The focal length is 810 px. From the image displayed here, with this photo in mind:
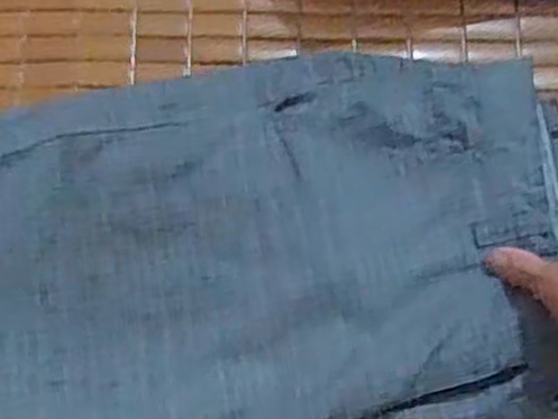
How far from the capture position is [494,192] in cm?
54.2

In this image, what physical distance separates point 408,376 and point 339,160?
0.152 meters

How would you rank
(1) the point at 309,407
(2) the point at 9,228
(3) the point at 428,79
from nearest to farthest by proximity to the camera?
1. (1) the point at 309,407
2. (2) the point at 9,228
3. (3) the point at 428,79

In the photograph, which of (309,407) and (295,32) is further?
(295,32)

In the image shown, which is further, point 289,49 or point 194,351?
point 289,49

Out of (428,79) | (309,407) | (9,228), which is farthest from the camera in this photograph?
(428,79)

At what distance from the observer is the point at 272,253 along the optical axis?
51.7 cm

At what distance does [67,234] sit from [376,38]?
0.272 meters

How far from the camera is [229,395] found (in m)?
0.474

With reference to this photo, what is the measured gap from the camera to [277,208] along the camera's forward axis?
0.525m

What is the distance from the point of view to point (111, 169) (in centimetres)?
53.7

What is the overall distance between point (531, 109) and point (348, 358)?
8.53 inches

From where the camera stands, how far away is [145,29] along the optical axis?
0.617m

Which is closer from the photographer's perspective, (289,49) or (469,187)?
(469,187)

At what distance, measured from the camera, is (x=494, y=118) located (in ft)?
1.824

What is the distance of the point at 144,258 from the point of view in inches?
20.54

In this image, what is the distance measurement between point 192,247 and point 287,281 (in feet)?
0.219

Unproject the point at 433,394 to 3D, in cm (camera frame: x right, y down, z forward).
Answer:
(9.3, 11.2, 48.2)

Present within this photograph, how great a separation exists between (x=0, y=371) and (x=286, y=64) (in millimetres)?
282

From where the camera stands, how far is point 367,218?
0.528 metres

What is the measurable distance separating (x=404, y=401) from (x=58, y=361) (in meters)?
0.214

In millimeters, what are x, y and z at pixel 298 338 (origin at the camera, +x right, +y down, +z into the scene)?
(11, 80, 494)

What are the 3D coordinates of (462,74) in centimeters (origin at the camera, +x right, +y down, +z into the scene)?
(12.6, -9.2, 57.2)
